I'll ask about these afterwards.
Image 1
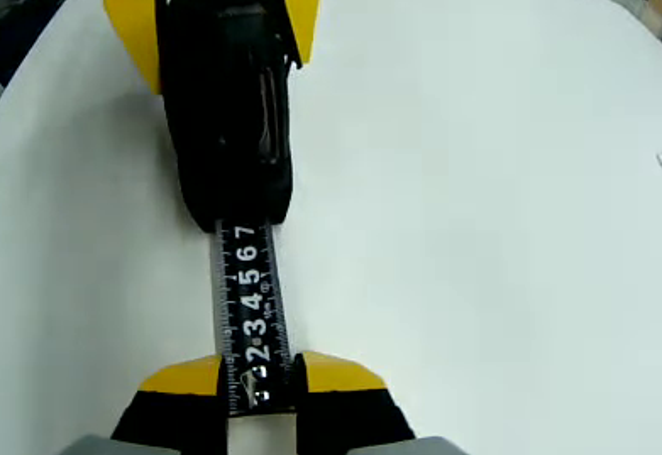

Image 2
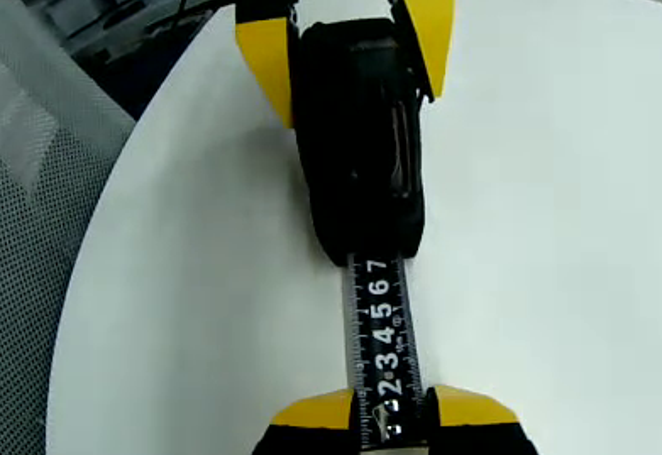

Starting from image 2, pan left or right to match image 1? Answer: right
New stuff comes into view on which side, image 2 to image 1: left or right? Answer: right
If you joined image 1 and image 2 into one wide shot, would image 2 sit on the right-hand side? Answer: no
